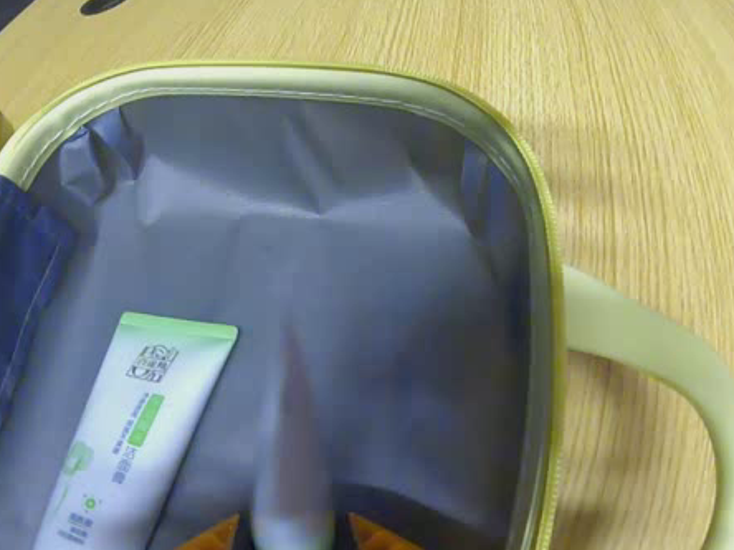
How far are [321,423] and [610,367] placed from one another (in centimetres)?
11.6

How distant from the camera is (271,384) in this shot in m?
0.190

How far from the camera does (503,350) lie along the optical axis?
189mm

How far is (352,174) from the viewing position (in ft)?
0.704

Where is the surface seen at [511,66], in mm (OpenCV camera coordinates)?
(87, -135, 277)

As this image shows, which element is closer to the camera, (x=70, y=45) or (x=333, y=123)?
(x=333, y=123)

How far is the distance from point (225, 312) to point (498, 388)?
0.111 meters

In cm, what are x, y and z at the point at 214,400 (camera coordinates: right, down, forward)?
(-5.7, 5.4, 18.8)

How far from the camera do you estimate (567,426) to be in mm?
184

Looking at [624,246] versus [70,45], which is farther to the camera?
[70,45]

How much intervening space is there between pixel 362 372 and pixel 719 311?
165 mm

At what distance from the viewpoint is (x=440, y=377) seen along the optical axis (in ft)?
0.613

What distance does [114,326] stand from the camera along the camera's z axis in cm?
20.4

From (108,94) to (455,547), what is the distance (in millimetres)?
244

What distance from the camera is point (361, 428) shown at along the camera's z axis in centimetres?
18.0

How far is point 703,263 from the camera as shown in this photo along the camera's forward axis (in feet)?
0.697

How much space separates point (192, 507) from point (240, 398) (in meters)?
0.050

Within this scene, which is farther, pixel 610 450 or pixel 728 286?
pixel 728 286

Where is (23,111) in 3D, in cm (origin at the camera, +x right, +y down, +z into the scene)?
(-24.0, -14.0, 30.7)

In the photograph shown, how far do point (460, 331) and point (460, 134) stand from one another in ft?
0.265

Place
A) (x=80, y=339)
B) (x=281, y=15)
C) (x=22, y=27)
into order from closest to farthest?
(x=80, y=339), (x=281, y=15), (x=22, y=27)

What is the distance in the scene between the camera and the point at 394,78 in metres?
0.177

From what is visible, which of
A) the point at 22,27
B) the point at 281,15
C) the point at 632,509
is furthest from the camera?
the point at 22,27
